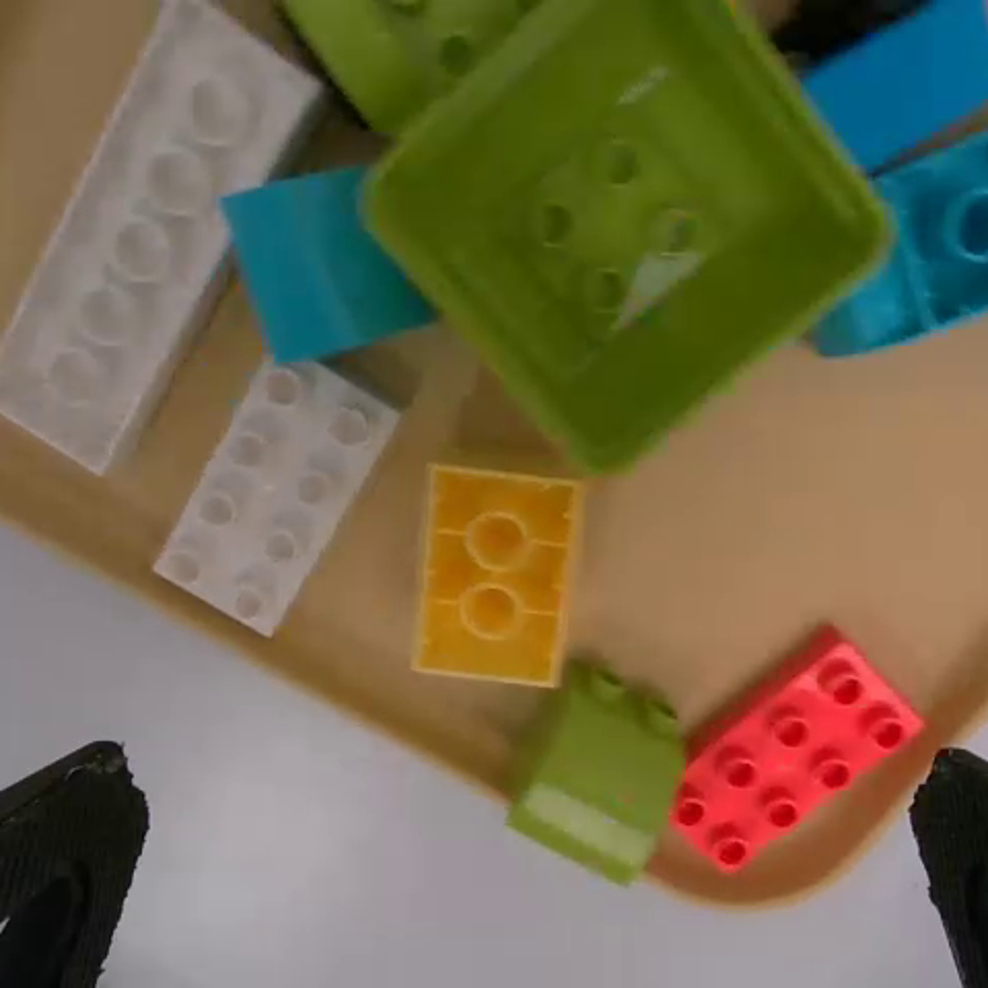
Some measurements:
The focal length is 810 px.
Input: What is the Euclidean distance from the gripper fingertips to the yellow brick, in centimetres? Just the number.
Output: 8.3
